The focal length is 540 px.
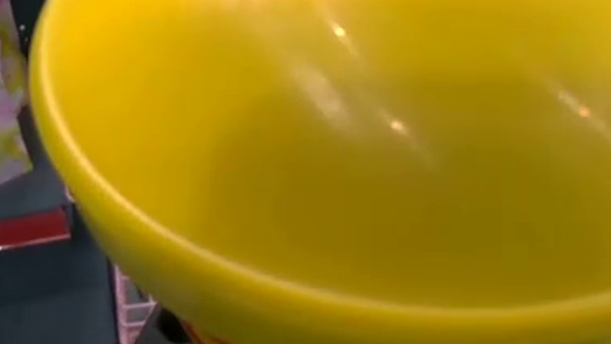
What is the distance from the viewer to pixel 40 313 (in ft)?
3.372

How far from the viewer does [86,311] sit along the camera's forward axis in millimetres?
1041

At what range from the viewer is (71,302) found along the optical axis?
1047 millimetres

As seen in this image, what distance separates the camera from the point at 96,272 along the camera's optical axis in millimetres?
1083

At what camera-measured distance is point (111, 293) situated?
106.6 cm

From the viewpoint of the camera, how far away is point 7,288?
1042mm

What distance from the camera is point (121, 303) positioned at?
3.431 ft

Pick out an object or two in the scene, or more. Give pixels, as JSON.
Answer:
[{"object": "yellow lid", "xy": [435, 153]}]

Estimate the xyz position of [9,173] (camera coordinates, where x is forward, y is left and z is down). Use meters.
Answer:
(0.724, 0.396, 0.003)

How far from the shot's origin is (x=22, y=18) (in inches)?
27.75
